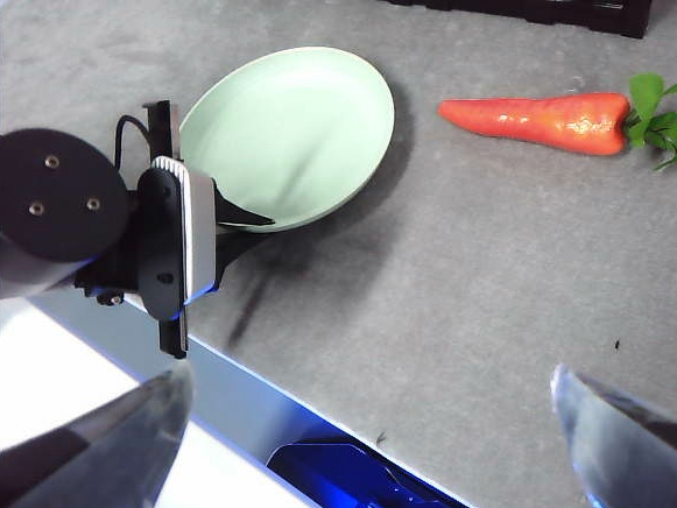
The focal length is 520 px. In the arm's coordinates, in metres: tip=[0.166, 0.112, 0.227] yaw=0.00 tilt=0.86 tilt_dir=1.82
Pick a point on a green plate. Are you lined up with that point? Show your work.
Green plate: at (293, 122)
Spot straight below the gripper: (469, 471)
Offset right in the image ≈ -0.137 m
Offset up in the image ≈ 0.297 m
Image right, in the arm's axes = (cos(yaw), sin(yaw)) = (cos(0.00), sin(0.00)) = (1.000, 0.000)
Image up, in the arm's axes = (-sin(yaw), cos(yaw)) = (0.000, 1.000)
Move = offset right × image right + offset up × image up = -0.137 × (1.000, 0.000) + 0.297 × (0.000, 1.000) = (-0.137, 0.297) m
Goal = tip + move = (0.166, 0.112) + (-0.137, 0.297) = (0.029, 0.409) m
Length of the move = √((-0.137)² + 0.297²) = 0.327 m
Lined up (within 0.02 m)? 0.327 ≥ 0.02, so no
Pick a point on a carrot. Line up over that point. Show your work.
Carrot: at (537, 117)
Spot straight below the gripper: (469, 471)
Offset right in the image ≈ 0.067 m
Offset up in the image ≈ 0.230 m
Image right, in the arm's axes = (cos(yaw), sin(yaw)) = (cos(0.00), sin(0.00)) = (1.000, 0.000)
Image up, in the arm's axes = (-sin(yaw), cos(yaw)) = (0.000, 1.000)
Move = offset right × image right + offset up × image up = 0.067 × (1.000, 0.000) + 0.230 × (0.000, 1.000) = (0.067, 0.230) m
Goal = tip + move = (0.166, 0.112) + (0.067, 0.230) = (0.233, 0.342) m
Length of the move = √(0.067² + 0.230²) = 0.240 m
Already lined up (within 0.02 m)? 0.240 ≥ 0.02, so no
